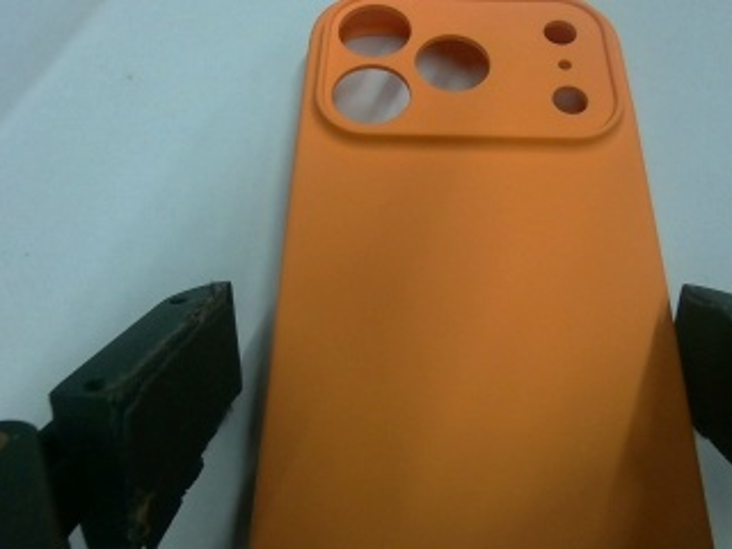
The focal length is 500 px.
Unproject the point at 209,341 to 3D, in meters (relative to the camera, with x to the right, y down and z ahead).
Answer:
(-0.024, 0.010, 0.079)

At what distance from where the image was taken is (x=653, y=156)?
11.6 cm

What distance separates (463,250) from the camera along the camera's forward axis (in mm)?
86

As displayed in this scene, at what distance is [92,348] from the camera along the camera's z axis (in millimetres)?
109

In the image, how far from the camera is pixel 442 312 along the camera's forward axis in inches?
3.26

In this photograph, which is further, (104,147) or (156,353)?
(104,147)

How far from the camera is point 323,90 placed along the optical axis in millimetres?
101

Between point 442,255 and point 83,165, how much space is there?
9.4cm

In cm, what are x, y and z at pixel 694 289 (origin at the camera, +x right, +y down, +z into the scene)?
(5.4, 0.2, 7.7)

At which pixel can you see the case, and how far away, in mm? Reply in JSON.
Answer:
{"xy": [463, 229], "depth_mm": 87}

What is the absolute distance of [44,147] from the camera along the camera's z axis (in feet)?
0.422

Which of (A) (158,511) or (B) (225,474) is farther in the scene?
(B) (225,474)

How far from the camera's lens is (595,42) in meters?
0.100

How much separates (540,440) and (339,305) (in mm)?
39

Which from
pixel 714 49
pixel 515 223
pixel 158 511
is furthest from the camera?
pixel 714 49

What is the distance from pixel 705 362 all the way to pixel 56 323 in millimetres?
126

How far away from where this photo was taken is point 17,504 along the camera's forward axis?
0.164 feet

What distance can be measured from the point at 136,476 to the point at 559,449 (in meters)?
0.058
